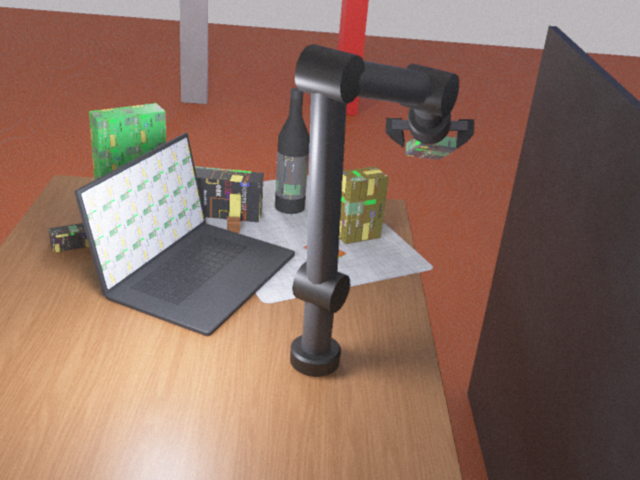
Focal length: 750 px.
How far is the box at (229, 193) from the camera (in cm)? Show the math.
True size ≈ 14.7 cm
Edge pixels: (200, 191), (262, 197)
Apparent size = √((262 − 200)² + (197 − 191)²) = 62 px
Distance = focal length × true size ÷ apparent size = 750 × 14.7 ÷ 62 = 177.8 cm
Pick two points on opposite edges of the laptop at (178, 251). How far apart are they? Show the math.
True size ≈ 36.0 cm
Edge pixels: (107, 173), (234, 312)
Apparent size = √((234 − 107)² + (312 − 173)²) = 188 px
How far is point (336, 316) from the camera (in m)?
1.475
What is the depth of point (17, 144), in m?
3.635
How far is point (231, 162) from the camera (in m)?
3.642
